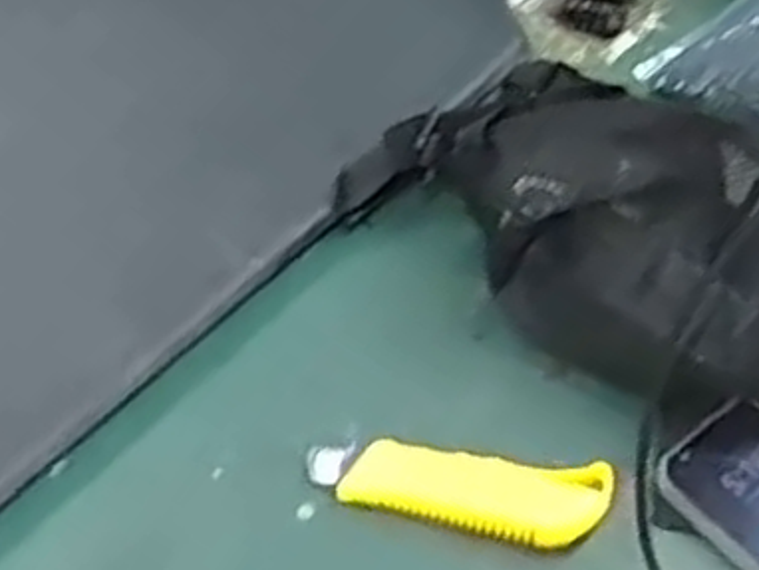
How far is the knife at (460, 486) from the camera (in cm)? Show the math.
Edges: (306, 476), (610, 509)
Physical span across the line of sight ≈ 15.1 cm
Span in the image = √((610 − 306)² + (509 − 476)²) = 306 px
Focal length ≈ 1320 px
Distance from the camera = focal length × physical span ÷ span in the image = 1320 × 15.1 ÷ 306 = 65.1 cm
